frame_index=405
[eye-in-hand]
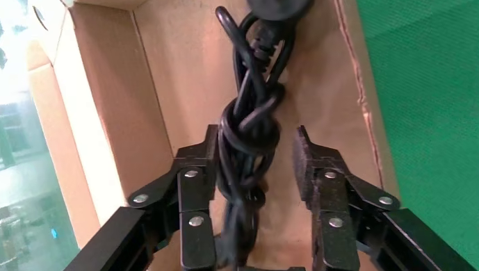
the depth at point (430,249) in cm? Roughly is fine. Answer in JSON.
{"value_cm": 8}
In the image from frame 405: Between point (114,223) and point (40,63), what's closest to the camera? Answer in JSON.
{"value": "point (114,223)"}
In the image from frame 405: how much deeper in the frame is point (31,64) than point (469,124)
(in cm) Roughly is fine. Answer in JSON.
{"value_cm": 23}
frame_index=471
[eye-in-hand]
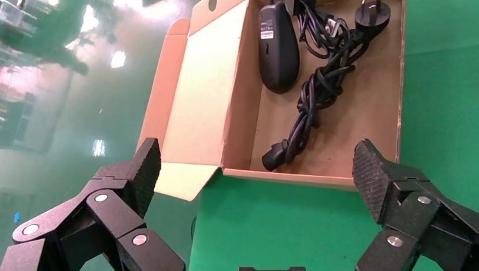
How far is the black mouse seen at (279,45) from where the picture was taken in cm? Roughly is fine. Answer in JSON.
{"value_cm": 36}
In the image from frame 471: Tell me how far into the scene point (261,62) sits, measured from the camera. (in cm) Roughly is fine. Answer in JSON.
{"value_cm": 39}
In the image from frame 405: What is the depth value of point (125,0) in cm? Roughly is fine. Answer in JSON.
{"value_cm": 23}
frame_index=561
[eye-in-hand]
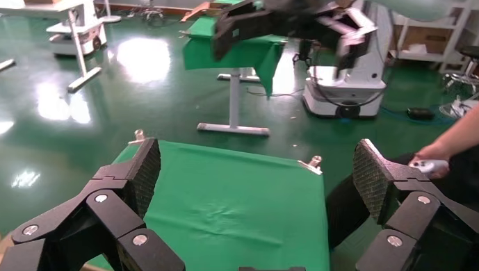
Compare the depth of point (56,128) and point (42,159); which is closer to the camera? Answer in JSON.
{"value": "point (42,159)"}
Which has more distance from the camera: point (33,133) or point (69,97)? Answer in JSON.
{"value": "point (69,97)"}
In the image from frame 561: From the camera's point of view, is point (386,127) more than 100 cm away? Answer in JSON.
{"value": true}
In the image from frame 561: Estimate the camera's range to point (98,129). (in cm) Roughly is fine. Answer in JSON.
{"value_cm": 218}
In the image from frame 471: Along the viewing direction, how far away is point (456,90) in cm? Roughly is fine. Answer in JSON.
{"value_cm": 28}
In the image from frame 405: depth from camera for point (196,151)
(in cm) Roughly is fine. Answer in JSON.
{"value_cm": 14}
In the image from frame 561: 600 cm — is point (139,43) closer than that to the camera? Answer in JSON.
{"value": true}
